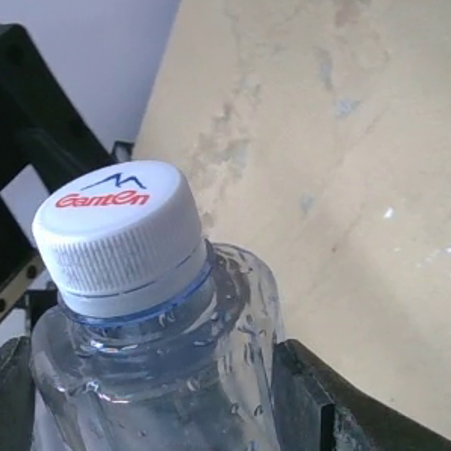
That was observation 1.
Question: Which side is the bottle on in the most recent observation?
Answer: left

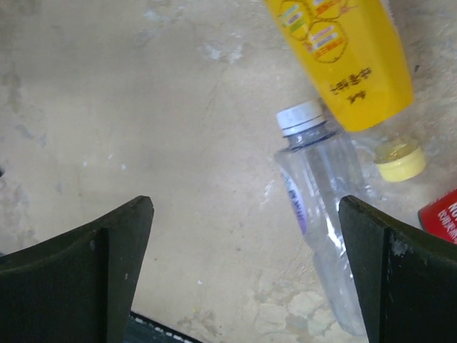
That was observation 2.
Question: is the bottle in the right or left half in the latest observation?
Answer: right

